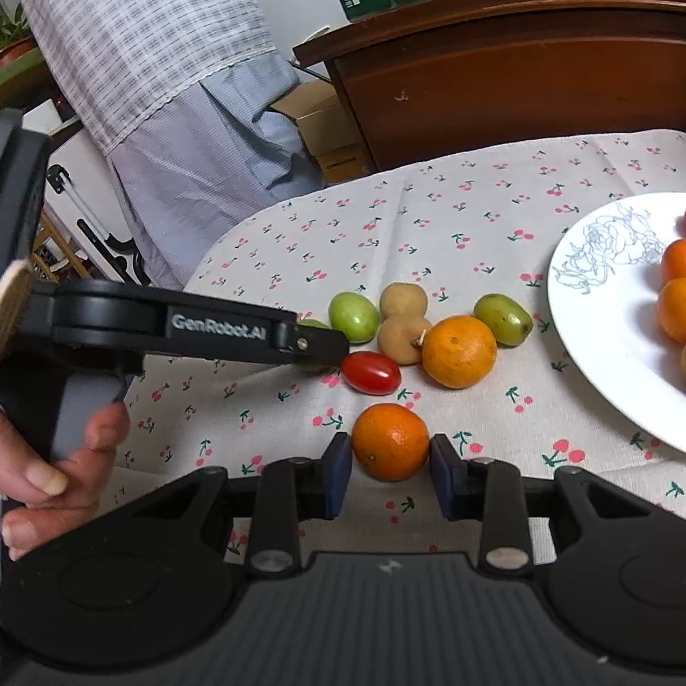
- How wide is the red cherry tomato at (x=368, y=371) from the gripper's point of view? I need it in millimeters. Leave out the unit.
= 20
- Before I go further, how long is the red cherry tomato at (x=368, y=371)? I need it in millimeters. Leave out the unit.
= 32
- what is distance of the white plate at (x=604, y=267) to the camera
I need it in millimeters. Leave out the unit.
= 199
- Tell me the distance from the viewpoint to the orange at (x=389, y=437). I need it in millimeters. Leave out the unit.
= 136
